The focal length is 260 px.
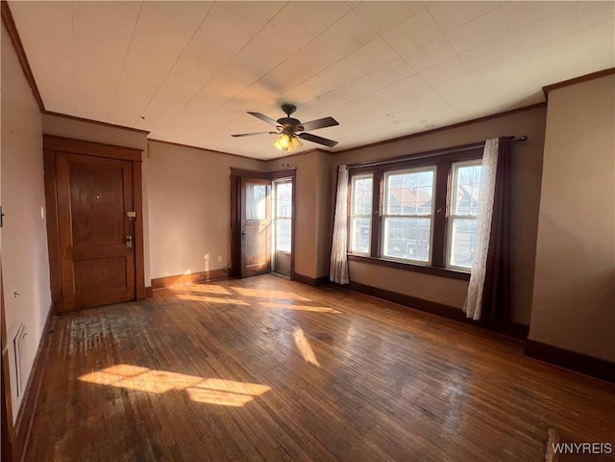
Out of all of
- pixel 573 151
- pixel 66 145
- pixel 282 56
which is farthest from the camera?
pixel 66 145

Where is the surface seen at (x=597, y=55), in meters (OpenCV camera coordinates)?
(2.18, -1.32, 1.98)

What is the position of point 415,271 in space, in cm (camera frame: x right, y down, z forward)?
(163, 62, 397)

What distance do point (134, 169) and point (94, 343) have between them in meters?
2.41

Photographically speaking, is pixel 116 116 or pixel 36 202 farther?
pixel 116 116

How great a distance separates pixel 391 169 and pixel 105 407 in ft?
14.1

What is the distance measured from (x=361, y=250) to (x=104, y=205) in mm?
4079

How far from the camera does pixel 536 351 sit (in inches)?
103

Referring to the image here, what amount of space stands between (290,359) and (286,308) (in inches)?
53.4

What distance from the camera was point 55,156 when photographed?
3350 millimetres

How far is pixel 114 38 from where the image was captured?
6.13ft

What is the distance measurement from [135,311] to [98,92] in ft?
8.91

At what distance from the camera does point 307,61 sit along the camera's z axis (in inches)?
81.4

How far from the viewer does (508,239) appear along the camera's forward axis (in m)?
3.06

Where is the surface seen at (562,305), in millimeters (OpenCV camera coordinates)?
(2396, 699, 2471)

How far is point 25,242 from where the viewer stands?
210cm

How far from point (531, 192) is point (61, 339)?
5.41 meters

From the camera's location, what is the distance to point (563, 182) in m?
2.44

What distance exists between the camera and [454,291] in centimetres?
358

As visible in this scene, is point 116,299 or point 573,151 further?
point 116,299

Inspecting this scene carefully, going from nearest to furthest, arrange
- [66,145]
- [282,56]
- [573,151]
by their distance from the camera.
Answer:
[282,56], [573,151], [66,145]

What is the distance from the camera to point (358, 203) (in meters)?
4.83

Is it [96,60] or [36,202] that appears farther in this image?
[36,202]
